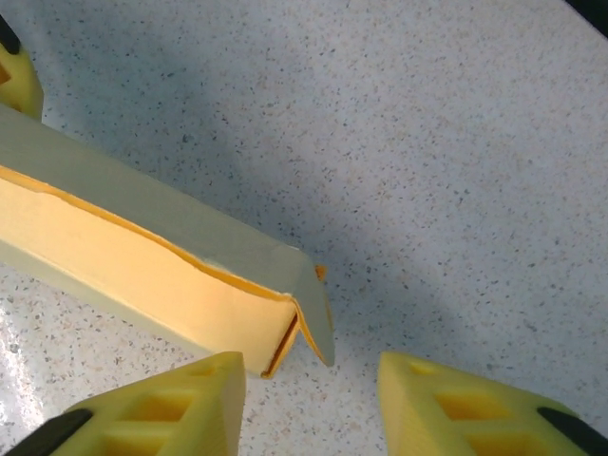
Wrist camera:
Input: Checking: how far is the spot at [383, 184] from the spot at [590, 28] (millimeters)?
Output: Approx. 308 mm
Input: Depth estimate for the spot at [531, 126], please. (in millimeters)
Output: Approx. 324 mm
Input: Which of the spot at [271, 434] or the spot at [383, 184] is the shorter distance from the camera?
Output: The spot at [271, 434]
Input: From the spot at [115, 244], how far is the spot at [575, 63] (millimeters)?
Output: Approx. 441 mm
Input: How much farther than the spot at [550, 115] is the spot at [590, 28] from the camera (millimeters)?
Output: Approx. 50 mm
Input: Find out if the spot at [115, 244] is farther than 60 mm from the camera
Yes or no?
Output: Yes
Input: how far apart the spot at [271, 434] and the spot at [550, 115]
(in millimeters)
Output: Approx. 348 mm
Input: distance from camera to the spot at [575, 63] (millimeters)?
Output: Approx. 360 mm
